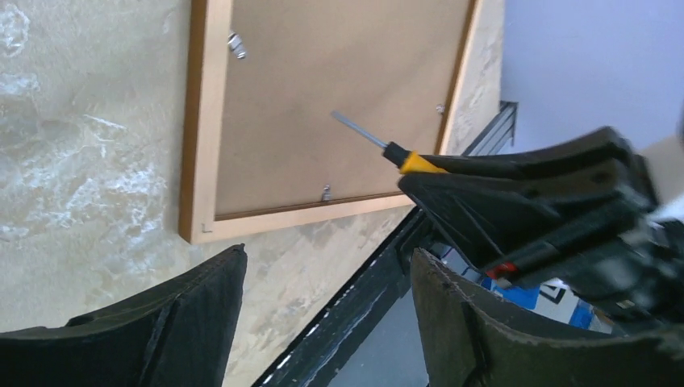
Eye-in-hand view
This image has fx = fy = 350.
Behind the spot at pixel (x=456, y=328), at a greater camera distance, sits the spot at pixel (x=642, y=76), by 41cm.
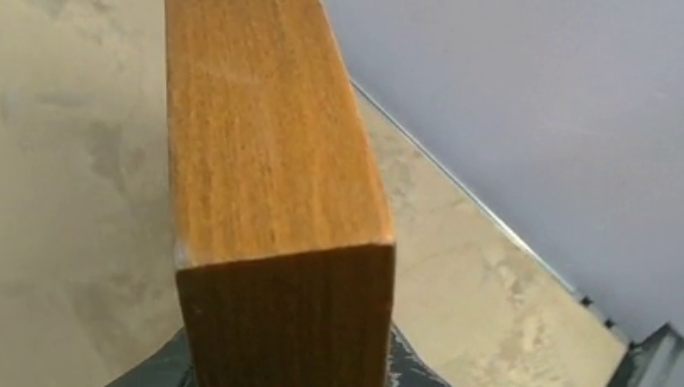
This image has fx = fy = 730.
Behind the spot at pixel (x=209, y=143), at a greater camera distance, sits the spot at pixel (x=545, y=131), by 64cm.
